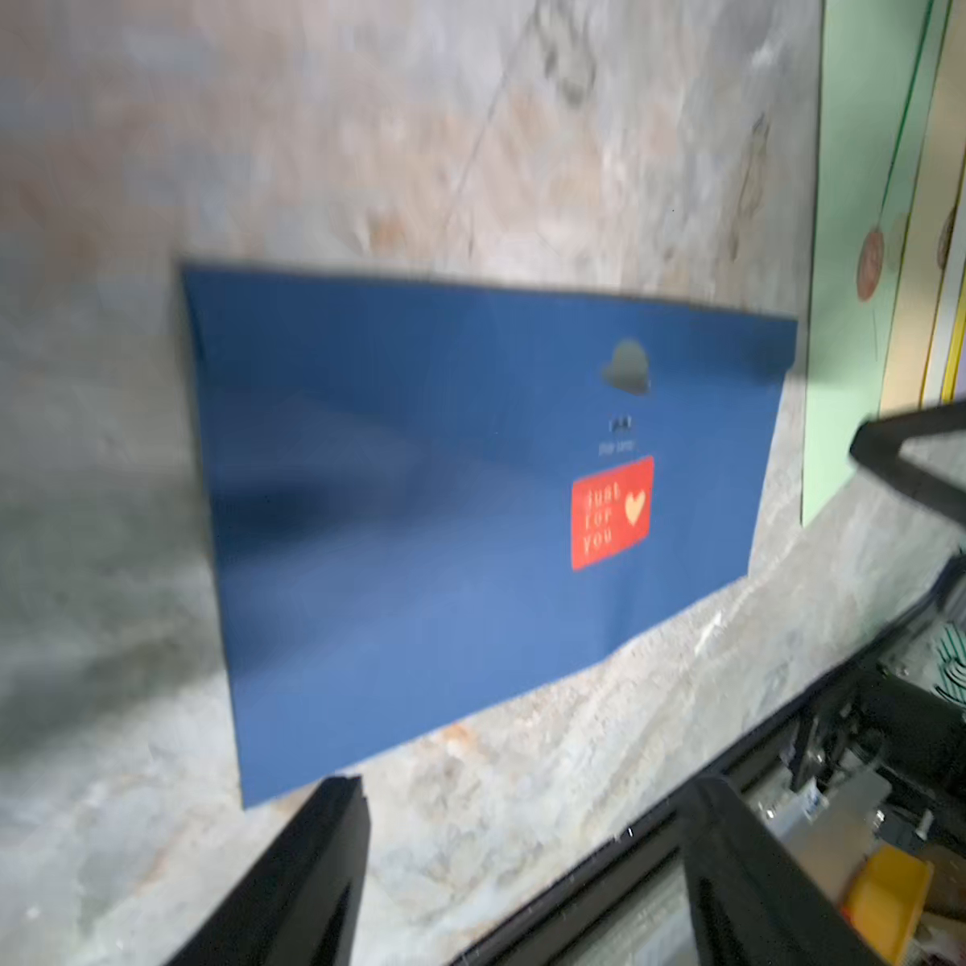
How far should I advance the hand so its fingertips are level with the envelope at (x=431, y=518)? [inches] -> 2.2
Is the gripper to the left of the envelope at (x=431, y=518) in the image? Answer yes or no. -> no
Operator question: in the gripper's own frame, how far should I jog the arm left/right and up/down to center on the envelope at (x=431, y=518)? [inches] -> left 0.9, then up 0.8
